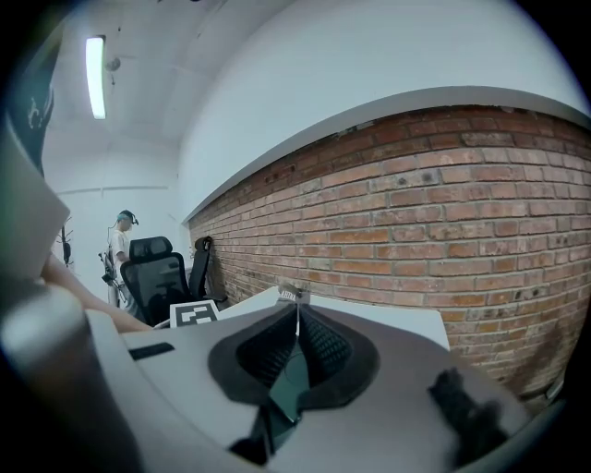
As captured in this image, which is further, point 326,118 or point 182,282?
point 182,282

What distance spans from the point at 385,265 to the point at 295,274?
42.9 centimetres

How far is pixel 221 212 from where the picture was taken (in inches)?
47.84

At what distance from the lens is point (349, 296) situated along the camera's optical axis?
1.786 feet

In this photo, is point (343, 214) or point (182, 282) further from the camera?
point (182, 282)

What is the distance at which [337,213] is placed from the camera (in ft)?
1.781

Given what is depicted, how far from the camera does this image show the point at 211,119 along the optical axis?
994 millimetres

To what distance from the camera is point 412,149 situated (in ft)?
1.121

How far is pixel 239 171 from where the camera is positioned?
0.708 metres

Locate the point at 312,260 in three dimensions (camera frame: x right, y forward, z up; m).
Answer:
(0.075, 0.642, -0.114)

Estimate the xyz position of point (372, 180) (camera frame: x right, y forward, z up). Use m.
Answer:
(0.272, 0.445, 0.200)

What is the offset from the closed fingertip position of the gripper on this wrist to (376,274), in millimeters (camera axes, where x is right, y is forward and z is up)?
(305, 365, -90)

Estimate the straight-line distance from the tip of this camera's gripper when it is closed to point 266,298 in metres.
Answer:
0.634

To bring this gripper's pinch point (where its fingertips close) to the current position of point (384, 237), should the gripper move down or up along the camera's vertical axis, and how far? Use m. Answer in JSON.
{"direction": "up", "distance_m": 0.048}

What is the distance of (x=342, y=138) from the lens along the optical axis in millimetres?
484

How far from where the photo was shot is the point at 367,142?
0.430m

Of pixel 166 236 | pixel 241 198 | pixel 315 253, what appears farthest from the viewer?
pixel 166 236

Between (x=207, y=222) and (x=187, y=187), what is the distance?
2.139ft

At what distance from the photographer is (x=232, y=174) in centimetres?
75.2

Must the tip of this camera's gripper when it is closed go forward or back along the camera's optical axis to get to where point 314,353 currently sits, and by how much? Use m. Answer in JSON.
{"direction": "back", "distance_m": 0.028}

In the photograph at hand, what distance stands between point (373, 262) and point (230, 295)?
1382 millimetres

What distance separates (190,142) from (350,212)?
92.84 inches

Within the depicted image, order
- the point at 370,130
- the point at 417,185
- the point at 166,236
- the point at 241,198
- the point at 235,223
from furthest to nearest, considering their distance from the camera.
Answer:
the point at 166,236 → the point at 235,223 → the point at 241,198 → the point at 370,130 → the point at 417,185

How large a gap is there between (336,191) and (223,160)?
2.626ft

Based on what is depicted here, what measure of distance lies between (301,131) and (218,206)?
3.682 ft

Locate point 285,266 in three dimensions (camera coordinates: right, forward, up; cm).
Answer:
(-5.9, 75.5, -16.5)

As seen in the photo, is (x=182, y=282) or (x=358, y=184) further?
(x=182, y=282)
